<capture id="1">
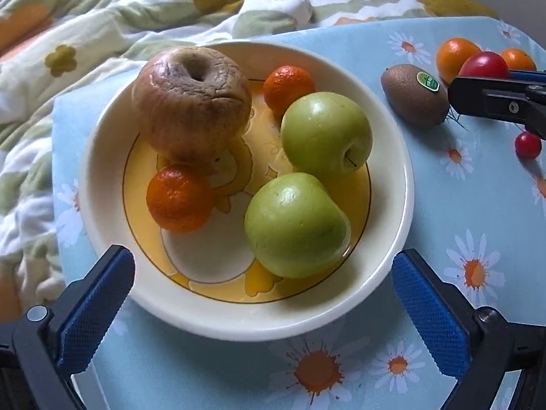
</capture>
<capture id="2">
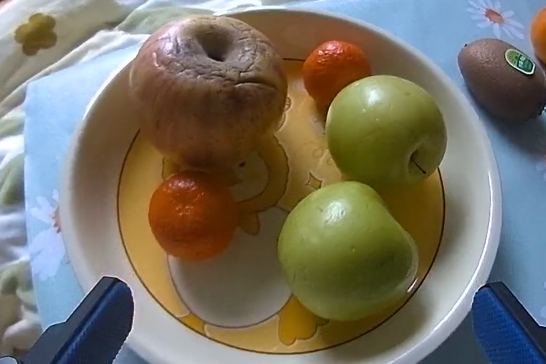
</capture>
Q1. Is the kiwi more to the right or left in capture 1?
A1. right

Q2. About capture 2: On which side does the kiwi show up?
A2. right

